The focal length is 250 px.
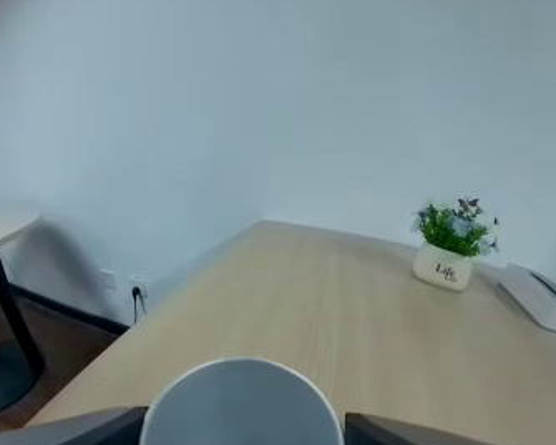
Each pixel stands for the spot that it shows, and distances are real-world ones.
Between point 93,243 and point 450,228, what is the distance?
137.4cm

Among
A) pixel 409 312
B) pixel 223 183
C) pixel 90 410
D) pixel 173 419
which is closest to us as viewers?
pixel 173 419

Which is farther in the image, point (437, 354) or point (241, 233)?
point (241, 233)

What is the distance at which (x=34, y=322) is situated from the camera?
112.8 cm

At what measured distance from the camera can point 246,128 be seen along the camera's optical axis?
803 millimetres

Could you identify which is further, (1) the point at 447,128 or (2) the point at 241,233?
(2) the point at 241,233

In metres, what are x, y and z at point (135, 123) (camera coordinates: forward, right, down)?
(0.875, -0.520, -0.401)

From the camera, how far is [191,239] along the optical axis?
931 mm

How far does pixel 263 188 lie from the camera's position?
83.4cm

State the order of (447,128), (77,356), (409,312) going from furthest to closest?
(77,356)
(447,128)
(409,312)

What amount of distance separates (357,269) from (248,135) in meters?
0.54

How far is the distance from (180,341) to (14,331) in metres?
1.40

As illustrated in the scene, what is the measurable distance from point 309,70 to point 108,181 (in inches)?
34.25

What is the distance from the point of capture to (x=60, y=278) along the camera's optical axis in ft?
3.85

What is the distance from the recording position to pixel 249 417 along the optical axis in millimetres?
82

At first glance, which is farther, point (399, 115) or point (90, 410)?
point (399, 115)

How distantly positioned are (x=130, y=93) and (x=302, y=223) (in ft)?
2.63

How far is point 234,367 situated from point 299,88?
80.5 cm

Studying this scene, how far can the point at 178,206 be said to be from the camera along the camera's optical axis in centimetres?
91.2

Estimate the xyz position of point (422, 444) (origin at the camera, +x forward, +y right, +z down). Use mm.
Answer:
(48, 43, 57)

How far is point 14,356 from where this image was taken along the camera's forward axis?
81.9 centimetres

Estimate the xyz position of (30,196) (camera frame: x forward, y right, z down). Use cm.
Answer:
(108.0, -139.3, -24.8)

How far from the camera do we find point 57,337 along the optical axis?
1060 mm
